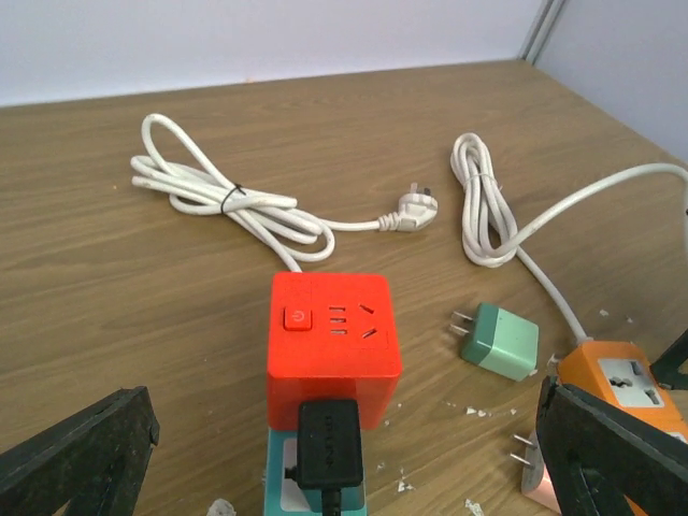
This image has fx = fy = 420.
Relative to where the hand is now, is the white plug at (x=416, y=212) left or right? Right, judging by the image.
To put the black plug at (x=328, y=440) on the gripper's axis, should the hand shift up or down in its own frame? In the gripper's frame, the vertical direction toward the black plug at (x=328, y=440) is down.
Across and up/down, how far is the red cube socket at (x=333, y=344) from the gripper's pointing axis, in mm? Move the gripper 5 mm left and 42 mm down.
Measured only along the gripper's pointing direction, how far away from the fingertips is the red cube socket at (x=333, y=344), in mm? 83 mm ahead.
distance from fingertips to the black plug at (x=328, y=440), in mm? approx 85 mm
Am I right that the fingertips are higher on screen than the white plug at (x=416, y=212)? No.
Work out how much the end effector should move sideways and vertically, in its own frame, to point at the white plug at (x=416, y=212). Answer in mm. In the end effector's frame, pointing the fingers straight at the white plug at (x=416, y=212) calls for a shift of 64 mm right and 47 mm down.
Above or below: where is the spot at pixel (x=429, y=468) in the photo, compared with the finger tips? In the photo, the spot at pixel (x=429, y=468) is below the finger tips.
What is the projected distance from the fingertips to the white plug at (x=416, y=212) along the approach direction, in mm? 280 mm or so.
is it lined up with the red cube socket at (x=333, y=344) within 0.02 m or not no
